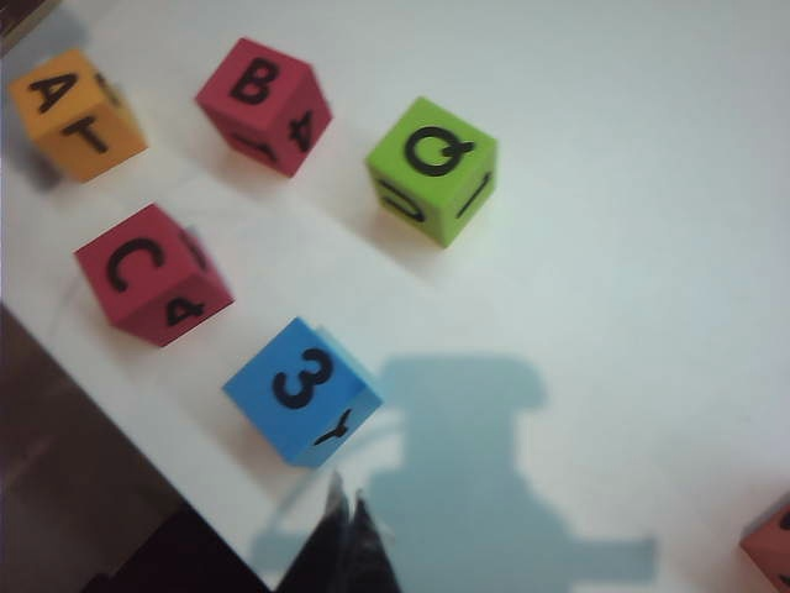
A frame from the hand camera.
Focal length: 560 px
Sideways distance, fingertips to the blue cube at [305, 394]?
left by 0.039 m

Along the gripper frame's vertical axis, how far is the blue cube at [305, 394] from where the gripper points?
down by 0.096 m

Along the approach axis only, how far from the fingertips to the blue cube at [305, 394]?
0.137 m

